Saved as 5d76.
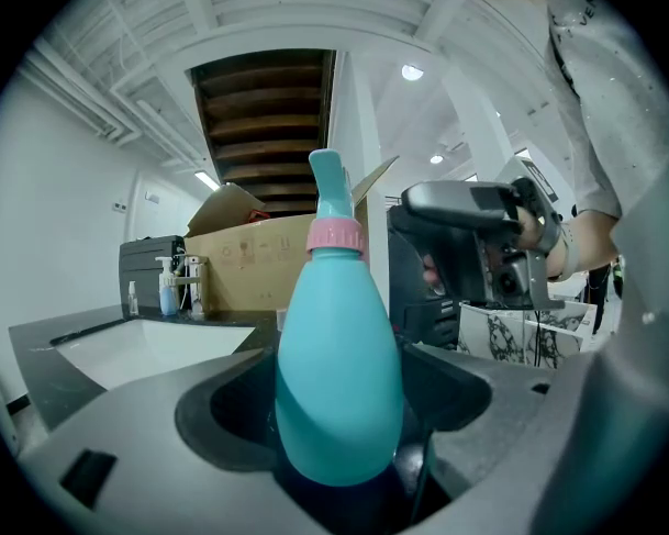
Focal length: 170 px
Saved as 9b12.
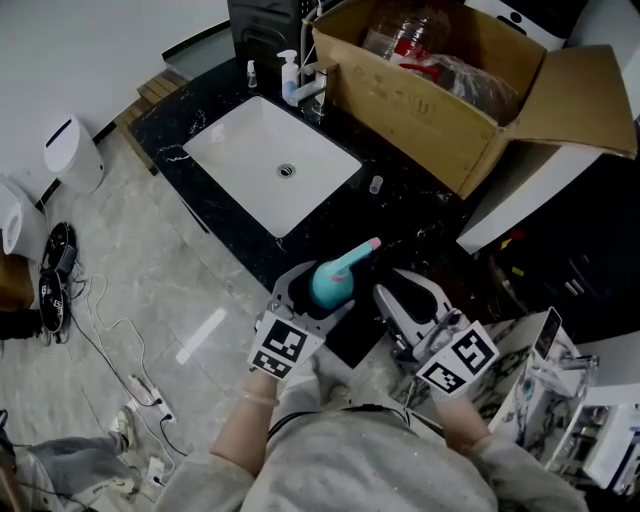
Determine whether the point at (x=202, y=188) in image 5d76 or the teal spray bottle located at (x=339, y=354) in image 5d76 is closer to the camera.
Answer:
The teal spray bottle located at (x=339, y=354) in image 5d76, I think.
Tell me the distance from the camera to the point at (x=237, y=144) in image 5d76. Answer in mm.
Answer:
Around 1423 millimeters.
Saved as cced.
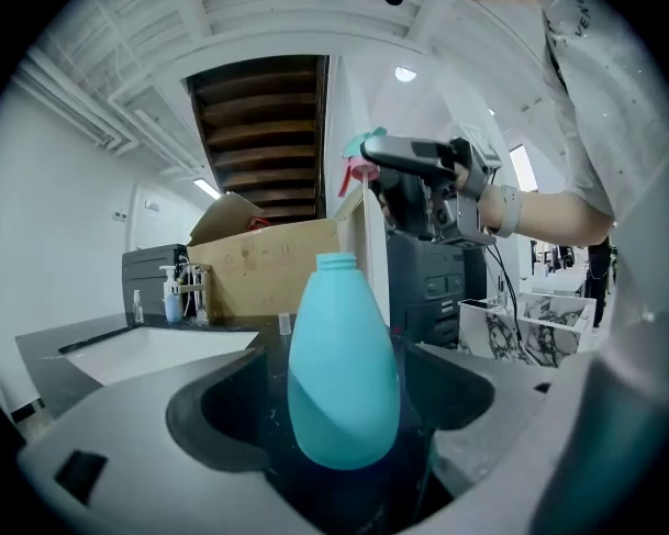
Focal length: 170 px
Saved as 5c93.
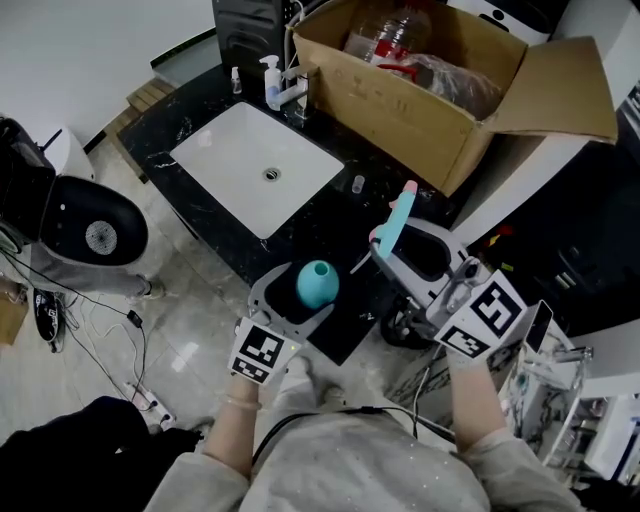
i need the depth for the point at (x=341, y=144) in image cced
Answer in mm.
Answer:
Depth: 1084 millimeters.
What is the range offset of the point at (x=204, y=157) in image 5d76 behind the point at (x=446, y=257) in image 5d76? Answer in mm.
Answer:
The point at (x=204, y=157) in image 5d76 is farther by 1709 millimeters.
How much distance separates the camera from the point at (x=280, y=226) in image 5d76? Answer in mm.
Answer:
I'd say 437 millimeters.
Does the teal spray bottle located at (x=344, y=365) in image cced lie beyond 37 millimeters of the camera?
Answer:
Yes.
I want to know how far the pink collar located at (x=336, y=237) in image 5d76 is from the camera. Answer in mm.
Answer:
Roughly 75 millimeters.
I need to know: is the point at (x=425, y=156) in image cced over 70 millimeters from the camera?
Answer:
Yes.
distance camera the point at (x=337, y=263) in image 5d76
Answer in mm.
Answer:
I'd estimate 74 millimeters.
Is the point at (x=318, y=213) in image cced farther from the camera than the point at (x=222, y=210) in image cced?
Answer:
Yes.
